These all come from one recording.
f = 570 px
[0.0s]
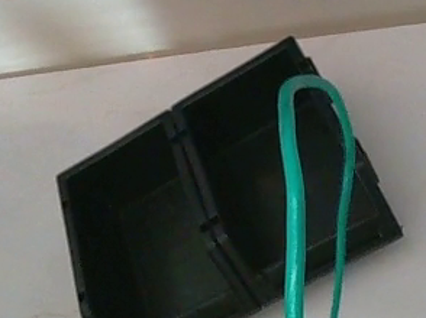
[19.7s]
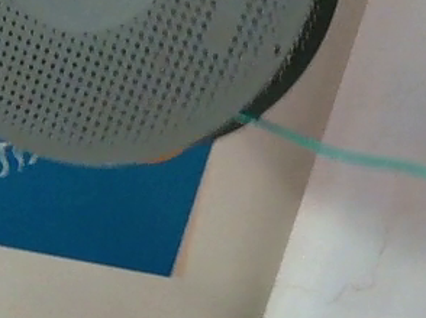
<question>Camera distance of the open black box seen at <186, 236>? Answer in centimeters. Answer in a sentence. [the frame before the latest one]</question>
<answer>That's 52.0 centimetres.</answer>
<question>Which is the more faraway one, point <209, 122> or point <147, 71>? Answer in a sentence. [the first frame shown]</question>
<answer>I think point <147, 71>.</answer>
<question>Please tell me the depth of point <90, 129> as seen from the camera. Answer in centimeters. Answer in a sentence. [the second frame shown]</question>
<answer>It's about 24.8 centimetres away.</answer>
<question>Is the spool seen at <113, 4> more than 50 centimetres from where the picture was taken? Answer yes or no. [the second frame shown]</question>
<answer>No</answer>
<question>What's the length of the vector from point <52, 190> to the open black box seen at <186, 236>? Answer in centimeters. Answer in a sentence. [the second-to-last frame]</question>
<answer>I'd say 18.7 centimetres.</answer>
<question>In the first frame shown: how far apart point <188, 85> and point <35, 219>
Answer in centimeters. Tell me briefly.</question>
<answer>Approximately 21.3 centimetres.</answer>
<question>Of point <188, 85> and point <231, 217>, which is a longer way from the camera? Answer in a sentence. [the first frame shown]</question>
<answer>My answer is point <188, 85>.</answer>
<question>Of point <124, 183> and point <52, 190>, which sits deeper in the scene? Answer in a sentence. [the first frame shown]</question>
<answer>Point <52, 190> is deeper.</answer>
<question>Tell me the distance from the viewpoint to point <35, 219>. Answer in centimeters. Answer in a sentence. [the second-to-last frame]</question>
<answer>Point <35, 219> sits about 62.4 centimetres away.</answer>
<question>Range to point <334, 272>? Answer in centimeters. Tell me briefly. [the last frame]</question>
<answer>About 67.7 centimetres.</answer>
